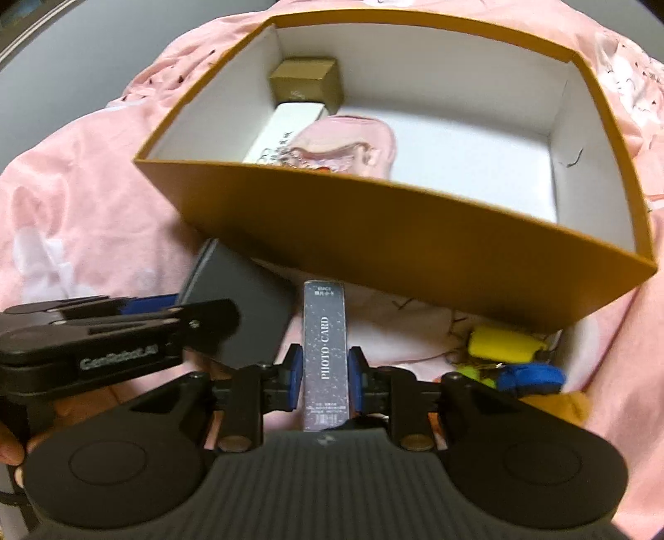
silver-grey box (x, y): x=325, y=357
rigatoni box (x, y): Not in the image
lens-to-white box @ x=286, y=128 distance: 27.3 cm
